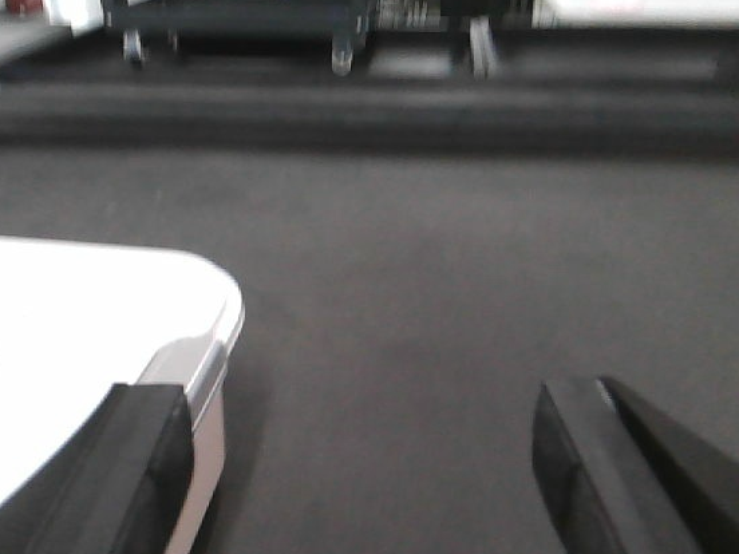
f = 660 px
The spot at (267, 347) has a depth from the camera of 60 cm.
The spot at (317, 448) has a depth from the camera of 50 cm.
The spot at (28, 507) has a depth from the camera of 8 cm.
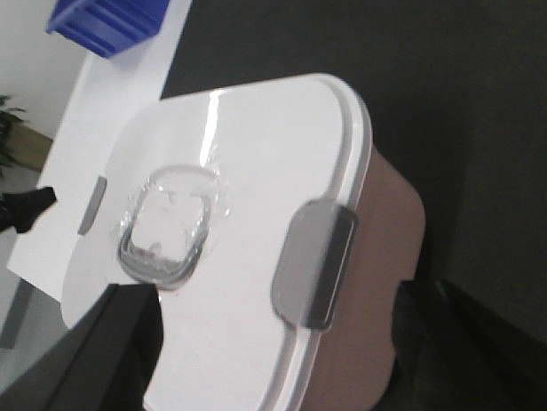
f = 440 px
The spot at (362, 12) has a depth from the camera of 48 cm.
The spot at (384, 201) has a depth from the camera of 28 cm.
The spot at (268, 385) has a depth from the camera of 22 cm.
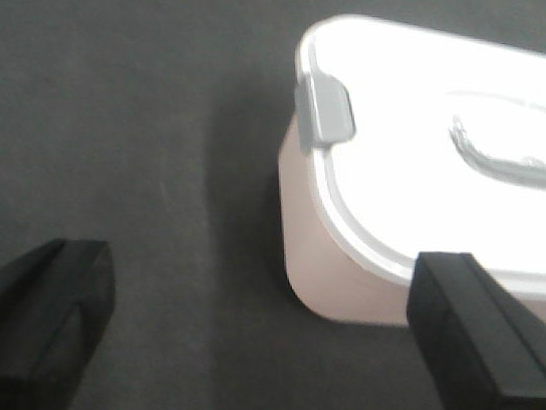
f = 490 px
The spot at (523, 89) has a depth from the camera of 43 cm.
The spot at (504, 358) has a depth from the camera of 8 cm.
The spot at (95, 204) has a depth from the camera of 42 cm.
